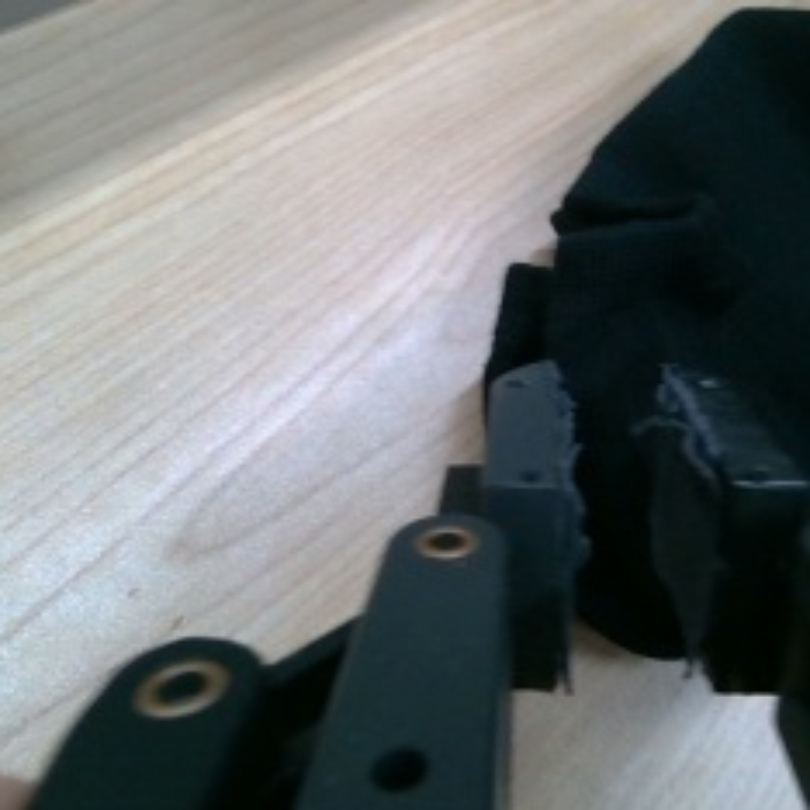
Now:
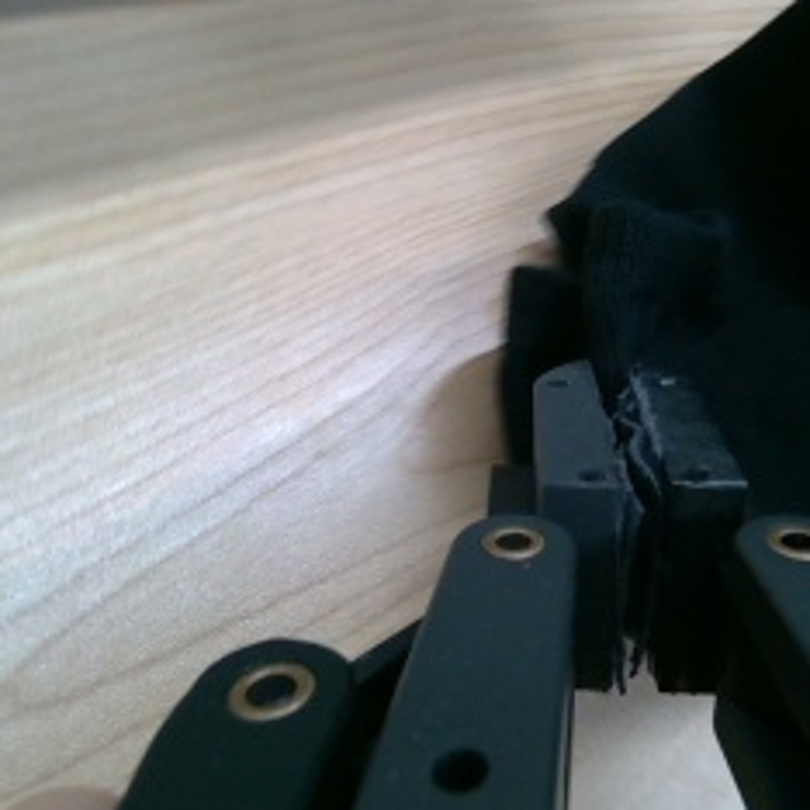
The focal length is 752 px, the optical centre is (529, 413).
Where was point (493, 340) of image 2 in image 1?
[510, 222]
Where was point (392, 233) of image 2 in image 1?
[406, 141]
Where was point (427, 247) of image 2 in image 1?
[439, 148]
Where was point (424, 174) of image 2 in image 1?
[424, 83]
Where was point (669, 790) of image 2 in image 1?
hidden
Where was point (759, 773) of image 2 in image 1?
on the gripper
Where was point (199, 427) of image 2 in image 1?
[278, 331]
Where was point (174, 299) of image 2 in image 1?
[235, 230]
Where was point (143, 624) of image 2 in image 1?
[268, 486]
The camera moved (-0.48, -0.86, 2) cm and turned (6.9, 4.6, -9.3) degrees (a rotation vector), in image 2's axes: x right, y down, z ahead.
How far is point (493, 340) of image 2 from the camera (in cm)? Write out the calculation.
Match in image 1: (510, 222)
Lens distortion: small
With the camera's turn undone = (510, 222) rotated by (-6.9, -4.6, 9.3) degrees = (474, 310)
Parallax in y = 310 - 340 = -30 px
Pixels from centre = 310 - 413 = -103 px
Depth = (focal length · move down - pixels from centre · move ahead) / parallax = (752 · (-0.86) - (-103) · 2) / (-30) = (-646.72 - (-206)) / (-30) = -440.72 / (-30) = 14.7 cm
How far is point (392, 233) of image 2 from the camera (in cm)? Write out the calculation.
Match in image 1: (406, 141)
Lens distortion: small
With the camera's turn undone = (406, 141) rotated by (-6.9, -4.6, 9.3) degrees = (387, 216)
Parallax in y = 216 - 233 = -17 px
Pixels from centre = 216 - 413 = -197 px
Depth = (focal length · move down - pixels from centre · move ahead) / parallax = (752 · (-0.86) - (-197) · 2) / (-17) = (-646.72 - (-394)) / (-17) = -252.72 / (-17) = 14.9 cm
